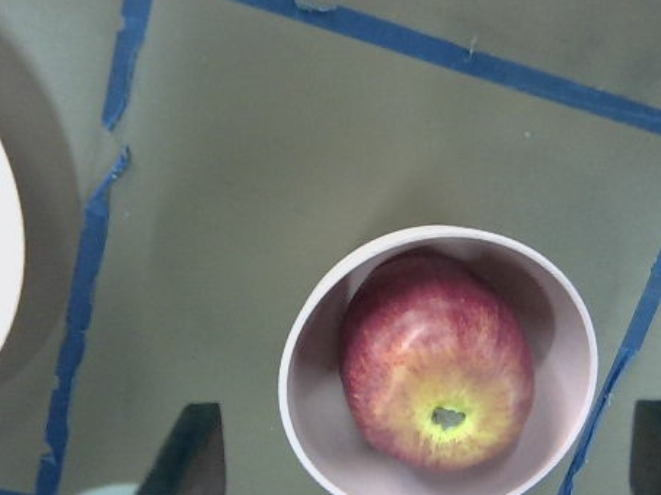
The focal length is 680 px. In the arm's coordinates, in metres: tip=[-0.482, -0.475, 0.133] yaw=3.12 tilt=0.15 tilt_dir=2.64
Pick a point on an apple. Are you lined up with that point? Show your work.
Apple: at (433, 358)
Going straight down, the gripper lands at: (377, 291)
Offset right in the picture ~ 0.015 m
Offset up in the picture ~ -0.017 m
Picture right, in the arm's axes = (cos(yaw), sin(yaw)) = (cos(3.12), sin(3.12)) = (-1.000, 0.022)
Picture up, in the arm's axes = (-sin(yaw), cos(yaw)) = (-0.022, -1.000)
Move = offset right * picture right + offset up * picture up = 0.015 * (-1.000, 0.022) + (-0.017) * (-0.022, -1.000) = (-0.015, 0.017) m
Target = tip + move = (-0.482, -0.475) + (-0.015, 0.017) = (-0.497, -0.458) m
Length of the move = sqrt((-0.015)**2 + 0.017**2) = 0.023 m
Lined up (within 0.02 m)? 0.023 >= 0.02, so no
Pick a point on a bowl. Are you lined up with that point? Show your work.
Bowl: at (358, 475)
Going straight down, the gripper lands at: (377, 291)
Offset right in the picture ~ -0.008 m
Offset up in the picture ~ -0.077 m
Picture right, in the arm's axes = (cos(yaw), sin(yaw)) = (cos(3.12), sin(3.12)) = (-1.000, 0.022)
Picture up, in the arm's axes = (-sin(yaw), cos(yaw)) = (-0.022, -1.000)
Move = offset right * picture right + offset up * picture up = -0.008 * (-1.000, 0.022) + (-0.077) * (-0.022, -1.000) = (0.010, 0.077) m
Target = tip + move = (-0.482, -0.475) + (0.010, 0.077) = (-0.472, -0.398) m
Length of the move = sqrt(0.010**2 + 0.077**2) = 0.078 m
Lined up (within 0.02 m)? 0.078 >= 0.02, so no
